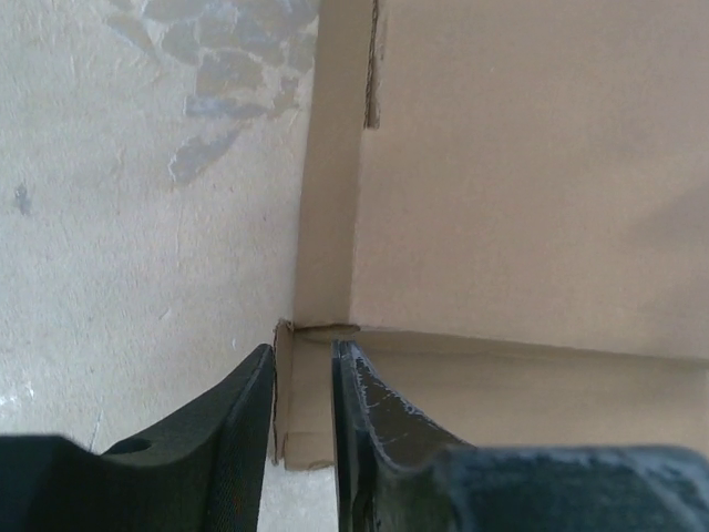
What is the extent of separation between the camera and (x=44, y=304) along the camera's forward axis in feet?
0.531

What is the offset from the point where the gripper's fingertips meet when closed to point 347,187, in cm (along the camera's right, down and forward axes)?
(1.2, -5.1, 0.5)

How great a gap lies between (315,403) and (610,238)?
0.436ft

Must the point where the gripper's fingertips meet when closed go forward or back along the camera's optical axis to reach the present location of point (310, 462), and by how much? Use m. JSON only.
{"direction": "forward", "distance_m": 0.045}

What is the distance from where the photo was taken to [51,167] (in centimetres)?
16.8

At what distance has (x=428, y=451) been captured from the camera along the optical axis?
7.0 centimetres

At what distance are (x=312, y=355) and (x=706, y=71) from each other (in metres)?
0.214

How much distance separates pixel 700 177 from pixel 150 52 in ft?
0.773

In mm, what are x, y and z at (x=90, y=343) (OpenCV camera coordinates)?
(-95, 28, 166)

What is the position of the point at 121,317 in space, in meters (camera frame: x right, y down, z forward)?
(-0.086, 0.019, 0.171)

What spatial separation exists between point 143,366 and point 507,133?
15.7 cm

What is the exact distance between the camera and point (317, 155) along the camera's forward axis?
0.637 ft

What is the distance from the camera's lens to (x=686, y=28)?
216mm

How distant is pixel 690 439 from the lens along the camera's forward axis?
0.930ft

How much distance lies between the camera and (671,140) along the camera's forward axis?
0.204 metres

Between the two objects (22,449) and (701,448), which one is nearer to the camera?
(22,449)

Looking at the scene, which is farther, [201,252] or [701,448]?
[701,448]

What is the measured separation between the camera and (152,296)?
0.578 feet

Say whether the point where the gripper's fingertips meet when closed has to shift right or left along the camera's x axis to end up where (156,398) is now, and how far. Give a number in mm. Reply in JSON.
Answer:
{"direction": "left", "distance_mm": 59}

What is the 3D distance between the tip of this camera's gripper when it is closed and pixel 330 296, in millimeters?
17

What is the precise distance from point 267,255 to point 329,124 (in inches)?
2.28

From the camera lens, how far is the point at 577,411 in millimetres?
251

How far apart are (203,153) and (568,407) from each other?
0.712 ft

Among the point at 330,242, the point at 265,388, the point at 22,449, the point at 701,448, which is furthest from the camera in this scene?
the point at 701,448

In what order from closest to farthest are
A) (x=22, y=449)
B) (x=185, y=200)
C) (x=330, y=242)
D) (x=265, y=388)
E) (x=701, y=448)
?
1. (x=22, y=449)
2. (x=265, y=388)
3. (x=330, y=242)
4. (x=185, y=200)
5. (x=701, y=448)

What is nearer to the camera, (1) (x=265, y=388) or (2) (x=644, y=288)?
(1) (x=265, y=388)

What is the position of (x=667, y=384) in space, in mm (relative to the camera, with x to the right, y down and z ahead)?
(179, 68, 278)
